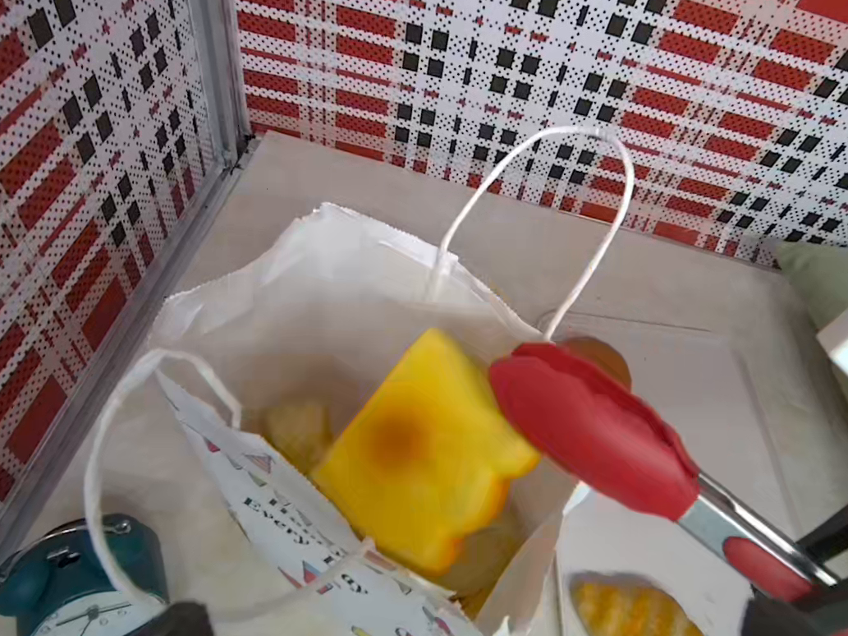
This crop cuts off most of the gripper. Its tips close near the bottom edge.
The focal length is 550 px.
Q1. Please report the left/right offset of the square yellow toast at x=427, y=460 from the gripper. Give it in centimeters.
A1. 2.0cm to the left

Q2. The square yellow toast at x=427, y=460 — how far ahead of the fingertips along the approach axis (centimeters)?
A2. 12.8cm

